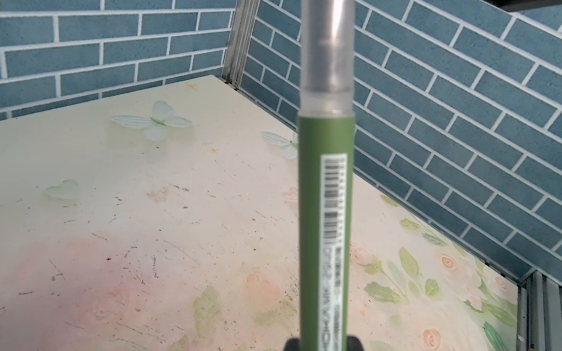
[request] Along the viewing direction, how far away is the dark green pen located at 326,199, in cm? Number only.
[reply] 7.0
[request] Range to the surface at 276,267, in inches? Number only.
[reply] 17.6
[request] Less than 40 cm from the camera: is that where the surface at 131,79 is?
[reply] no
